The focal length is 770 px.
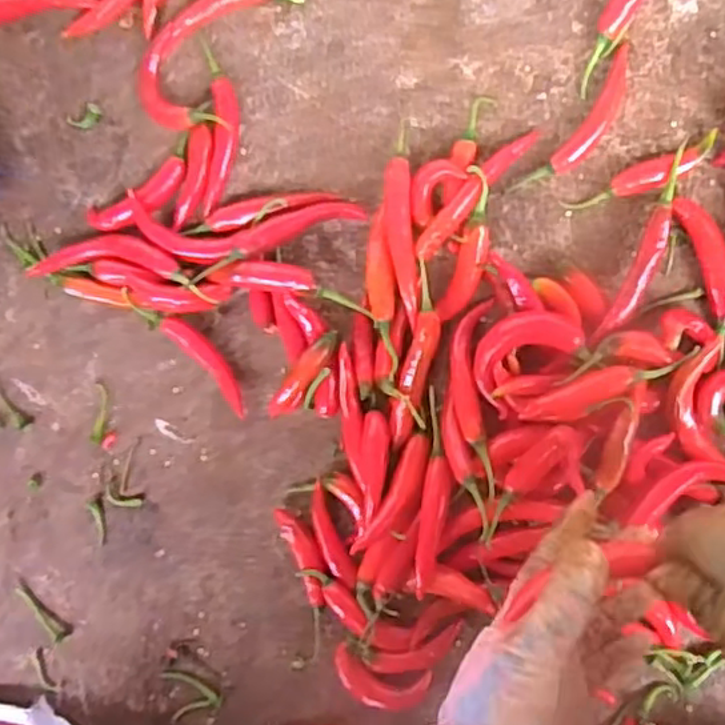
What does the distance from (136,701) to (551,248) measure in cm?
45.1

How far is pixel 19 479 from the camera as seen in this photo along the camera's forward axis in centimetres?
62.0

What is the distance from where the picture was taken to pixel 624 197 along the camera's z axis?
496mm

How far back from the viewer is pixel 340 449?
1.813 ft

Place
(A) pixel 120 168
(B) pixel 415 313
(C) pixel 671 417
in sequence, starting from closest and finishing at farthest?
1. (C) pixel 671 417
2. (B) pixel 415 313
3. (A) pixel 120 168

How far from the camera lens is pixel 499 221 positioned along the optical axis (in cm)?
52.1

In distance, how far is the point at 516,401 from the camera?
1.612 ft

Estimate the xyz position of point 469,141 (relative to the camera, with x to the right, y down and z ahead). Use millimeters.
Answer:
(76, -149, 515)

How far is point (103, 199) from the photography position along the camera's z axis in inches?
23.67

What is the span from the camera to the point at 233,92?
22.35 inches

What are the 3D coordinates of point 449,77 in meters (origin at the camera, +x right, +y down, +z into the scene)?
(0.064, -0.198, 0.533)

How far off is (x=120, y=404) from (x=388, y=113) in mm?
292

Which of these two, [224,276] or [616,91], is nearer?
[616,91]

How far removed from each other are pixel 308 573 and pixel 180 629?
11.5cm

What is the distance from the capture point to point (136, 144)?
1.950ft

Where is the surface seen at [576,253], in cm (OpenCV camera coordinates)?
(14.9, -7.5, 51.1)

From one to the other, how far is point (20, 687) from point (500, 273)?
18.82 inches

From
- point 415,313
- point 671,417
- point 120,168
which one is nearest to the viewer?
point 671,417

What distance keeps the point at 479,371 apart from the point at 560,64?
0.217m

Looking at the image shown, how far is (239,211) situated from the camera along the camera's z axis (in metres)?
0.566

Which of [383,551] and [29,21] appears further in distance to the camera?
[29,21]

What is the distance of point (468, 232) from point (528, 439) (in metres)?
0.144

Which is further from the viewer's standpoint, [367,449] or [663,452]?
[367,449]
